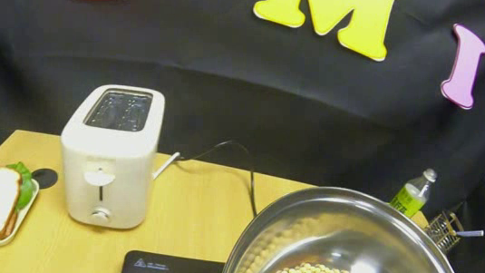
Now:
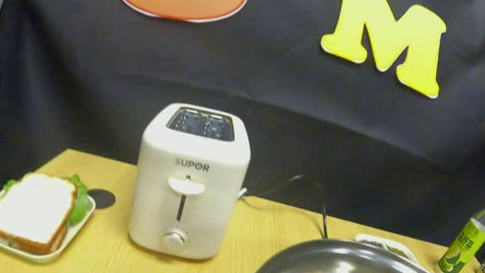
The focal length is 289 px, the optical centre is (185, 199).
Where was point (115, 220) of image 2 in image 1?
[57, 198]
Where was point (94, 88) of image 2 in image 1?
[32, 71]
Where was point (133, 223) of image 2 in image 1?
[68, 202]
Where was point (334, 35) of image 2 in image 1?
[269, 1]
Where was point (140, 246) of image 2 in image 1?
[77, 220]
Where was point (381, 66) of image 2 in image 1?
[320, 30]
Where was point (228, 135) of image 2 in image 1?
[141, 122]
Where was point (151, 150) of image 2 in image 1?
[66, 149]
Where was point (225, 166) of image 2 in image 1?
[128, 159]
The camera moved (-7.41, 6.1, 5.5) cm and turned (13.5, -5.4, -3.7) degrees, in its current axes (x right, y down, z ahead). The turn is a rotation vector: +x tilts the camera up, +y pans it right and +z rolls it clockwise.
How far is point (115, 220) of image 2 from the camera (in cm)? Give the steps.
In image 1: (57, 198)
Lens distortion: too large to triangulate
Estimated depth ≈ 41.3 cm
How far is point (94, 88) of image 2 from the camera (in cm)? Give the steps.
In image 1: (32, 71)
Lens distortion: too large to triangulate
Estimated depth ≈ 56.0 cm
